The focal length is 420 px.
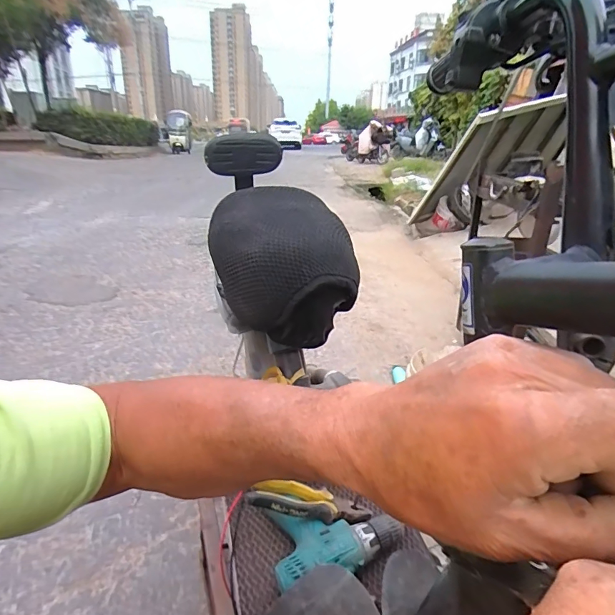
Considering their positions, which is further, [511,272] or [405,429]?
[511,272]

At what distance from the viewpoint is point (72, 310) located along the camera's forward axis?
2427mm

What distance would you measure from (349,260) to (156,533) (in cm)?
90.1

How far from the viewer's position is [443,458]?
15.3cm

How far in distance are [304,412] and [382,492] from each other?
6.2 centimetres

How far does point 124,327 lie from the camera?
89.12 inches

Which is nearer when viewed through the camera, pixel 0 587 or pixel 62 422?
pixel 62 422

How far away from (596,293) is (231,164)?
3.160ft

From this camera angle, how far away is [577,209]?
0.261 meters

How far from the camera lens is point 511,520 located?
0.149 metres

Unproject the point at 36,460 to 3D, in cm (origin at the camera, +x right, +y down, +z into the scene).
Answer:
(-17.0, 9.6, 26.3)

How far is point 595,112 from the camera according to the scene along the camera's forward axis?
0.256 meters

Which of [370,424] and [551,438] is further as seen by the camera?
[370,424]

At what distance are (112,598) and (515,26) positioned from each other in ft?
3.870

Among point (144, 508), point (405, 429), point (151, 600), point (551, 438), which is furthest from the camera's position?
point (144, 508)

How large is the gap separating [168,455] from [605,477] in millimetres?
244

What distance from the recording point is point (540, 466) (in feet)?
0.444

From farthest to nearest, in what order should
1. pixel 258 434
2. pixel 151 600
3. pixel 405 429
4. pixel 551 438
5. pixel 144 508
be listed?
pixel 144 508 → pixel 151 600 → pixel 258 434 → pixel 405 429 → pixel 551 438

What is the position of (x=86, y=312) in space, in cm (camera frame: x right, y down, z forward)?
(-127.5, 2.7, 241.7)

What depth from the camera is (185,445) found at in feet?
0.902

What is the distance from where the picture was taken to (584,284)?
0.578ft

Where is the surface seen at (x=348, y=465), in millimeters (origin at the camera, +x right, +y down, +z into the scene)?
(19, 73, 194)

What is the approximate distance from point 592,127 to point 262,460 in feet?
0.920
